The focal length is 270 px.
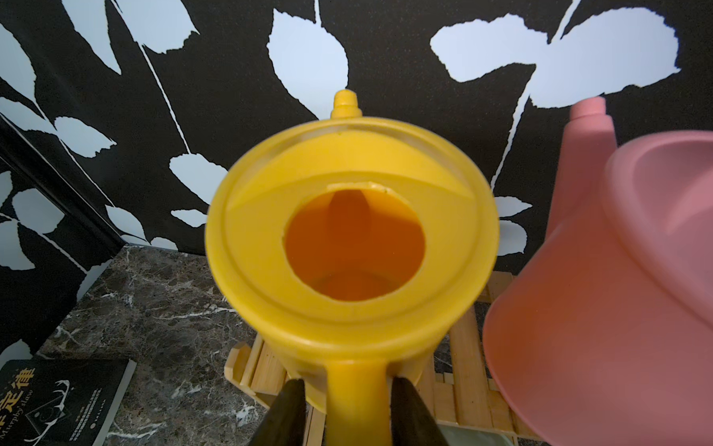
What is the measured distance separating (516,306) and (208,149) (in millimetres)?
400

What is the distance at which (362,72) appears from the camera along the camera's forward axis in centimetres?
27.9

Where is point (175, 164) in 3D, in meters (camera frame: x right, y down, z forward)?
(-0.281, -0.084, 0.404)

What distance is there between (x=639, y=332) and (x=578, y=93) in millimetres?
257

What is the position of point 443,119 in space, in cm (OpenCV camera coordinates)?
(9.3, -10.4, 30.0)

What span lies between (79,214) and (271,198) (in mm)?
665

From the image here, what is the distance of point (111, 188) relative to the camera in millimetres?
466

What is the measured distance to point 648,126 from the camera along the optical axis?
0.276 metres

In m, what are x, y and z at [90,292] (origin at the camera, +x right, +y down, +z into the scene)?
(-0.530, 0.128, 0.501)

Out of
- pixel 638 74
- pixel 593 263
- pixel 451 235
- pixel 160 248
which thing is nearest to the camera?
pixel 451 235

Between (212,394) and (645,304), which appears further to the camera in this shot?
(212,394)

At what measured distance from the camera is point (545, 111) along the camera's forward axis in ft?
0.921

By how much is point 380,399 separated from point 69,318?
69.3cm

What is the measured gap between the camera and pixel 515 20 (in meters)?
0.235

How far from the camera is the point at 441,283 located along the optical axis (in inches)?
2.77

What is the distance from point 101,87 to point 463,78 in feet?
1.428

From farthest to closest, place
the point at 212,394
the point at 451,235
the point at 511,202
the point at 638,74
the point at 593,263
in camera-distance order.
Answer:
the point at 212,394
the point at 511,202
the point at 638,74
the point at 593,263
the point at 451,235

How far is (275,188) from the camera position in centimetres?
8.9

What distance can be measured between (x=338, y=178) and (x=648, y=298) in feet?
0.331

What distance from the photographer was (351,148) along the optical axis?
96 millimetres

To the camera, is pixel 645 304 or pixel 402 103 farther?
pixel 402 103

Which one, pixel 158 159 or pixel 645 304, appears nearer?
pixel 645 304

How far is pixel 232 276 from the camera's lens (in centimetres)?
6.7
